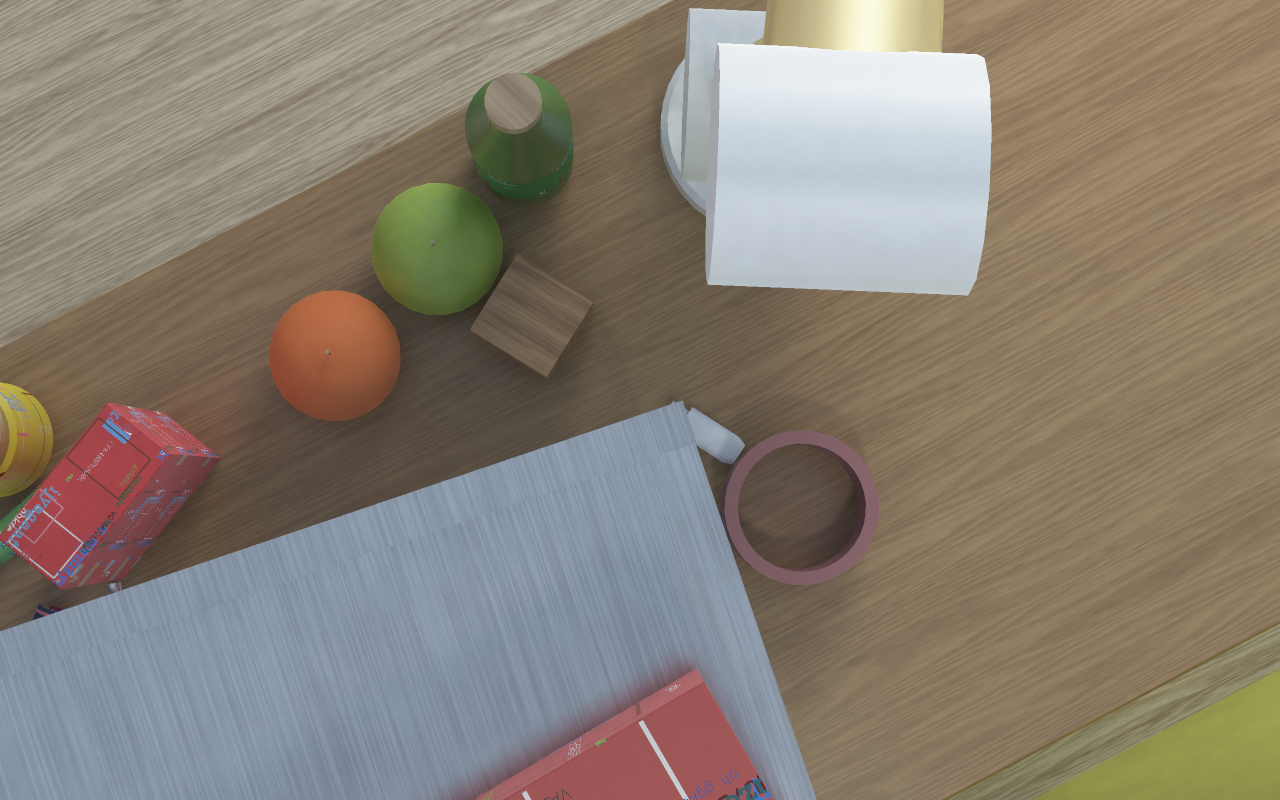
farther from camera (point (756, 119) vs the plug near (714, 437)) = the plug near (714, 437)
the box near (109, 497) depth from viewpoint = 1.39 m
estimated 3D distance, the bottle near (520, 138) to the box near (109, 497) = 0.29 m
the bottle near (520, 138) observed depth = 1.39 m
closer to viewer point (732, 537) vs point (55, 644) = point (55, 644)
